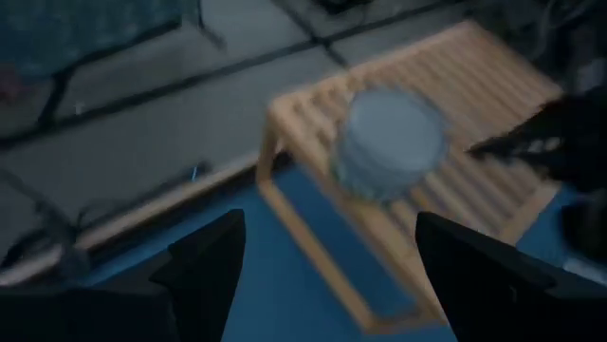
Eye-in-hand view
**How far is the can from where the picture was taken in centimeters? Digits only.**
23.8

**Is the can's width bigger than 3.3 cm? Yes or no?**
yes

